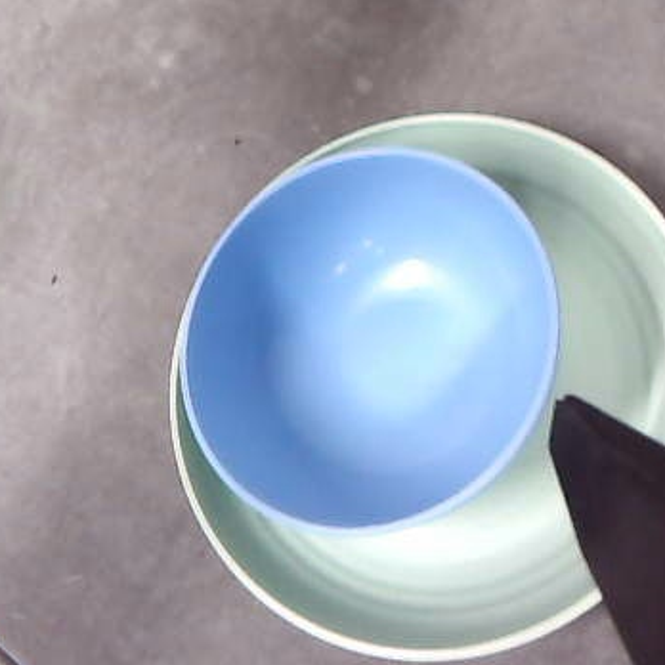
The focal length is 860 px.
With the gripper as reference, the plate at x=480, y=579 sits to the right.
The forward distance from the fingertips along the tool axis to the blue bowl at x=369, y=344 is 200 mm.
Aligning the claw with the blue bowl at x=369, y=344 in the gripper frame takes 54 mm right and 100 mm down.
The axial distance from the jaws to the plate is 127 mm.
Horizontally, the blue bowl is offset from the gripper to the right.
